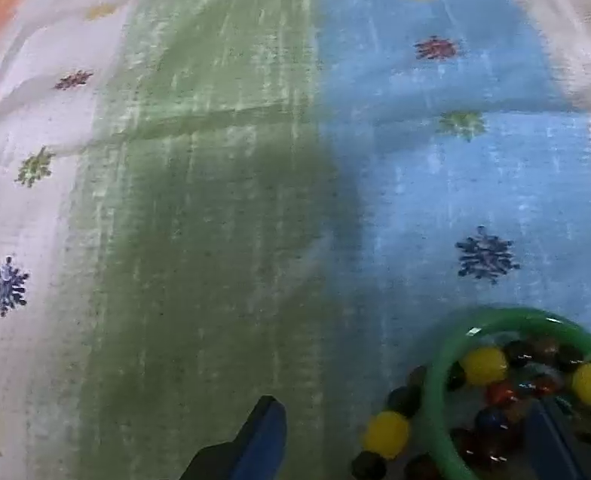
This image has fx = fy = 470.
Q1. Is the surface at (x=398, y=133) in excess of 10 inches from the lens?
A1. Nope

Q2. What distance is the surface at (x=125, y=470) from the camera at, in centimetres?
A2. About 12.6 centimetres.

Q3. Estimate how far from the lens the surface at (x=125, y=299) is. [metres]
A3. It's roughly 0.157 metres from the lens.

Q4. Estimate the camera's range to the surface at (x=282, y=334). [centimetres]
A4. 14.8 centimetres from the camera.

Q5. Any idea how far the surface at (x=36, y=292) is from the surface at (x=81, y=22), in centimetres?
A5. roughly 17.4 centimetres

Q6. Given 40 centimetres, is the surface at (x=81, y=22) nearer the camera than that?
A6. Yep

